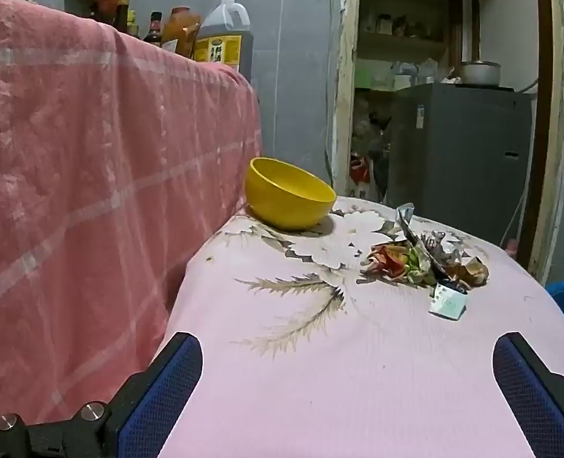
From the camera, how far is the small white packet at 448,302, in inches?
12.8
Looking at this photo, what's the depth of the pink-covered table at 354,400, in inches?
8.3
Could you tell me how far apart the pink-covered table at 354,400 and the small white packet at 448,302 really are, in inches?
6.8
Of the spot at 441,342 and the spot at 86,274, which one is farther from the camera?
spot at 441,342
